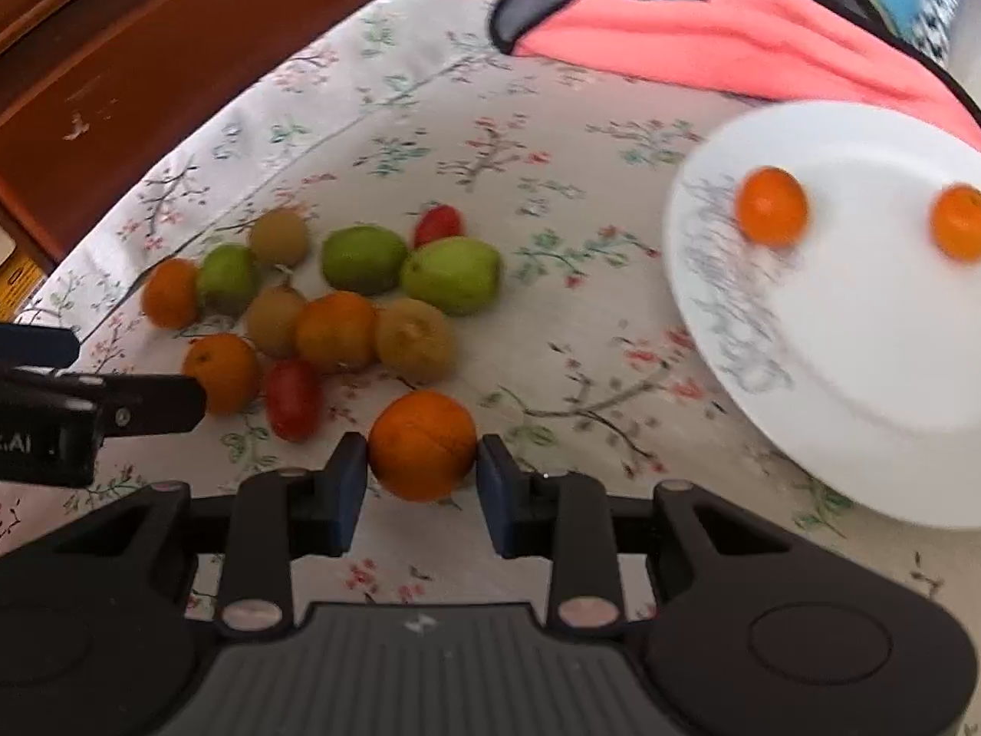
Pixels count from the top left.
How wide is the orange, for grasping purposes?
1.0 inches
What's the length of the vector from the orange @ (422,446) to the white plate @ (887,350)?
6.5 inches
